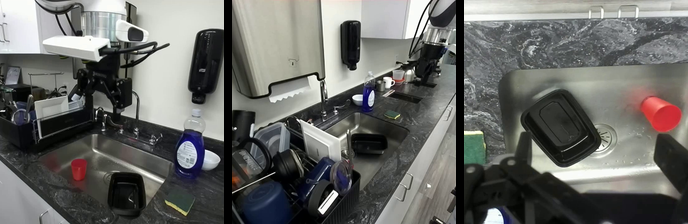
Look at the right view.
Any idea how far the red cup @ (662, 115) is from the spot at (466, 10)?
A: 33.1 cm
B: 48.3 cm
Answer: B
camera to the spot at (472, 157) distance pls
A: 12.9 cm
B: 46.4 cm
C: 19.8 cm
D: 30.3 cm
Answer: B
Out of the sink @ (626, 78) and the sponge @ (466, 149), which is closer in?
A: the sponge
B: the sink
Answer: A
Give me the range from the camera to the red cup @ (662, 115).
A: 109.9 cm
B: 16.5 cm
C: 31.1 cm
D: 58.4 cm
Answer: D
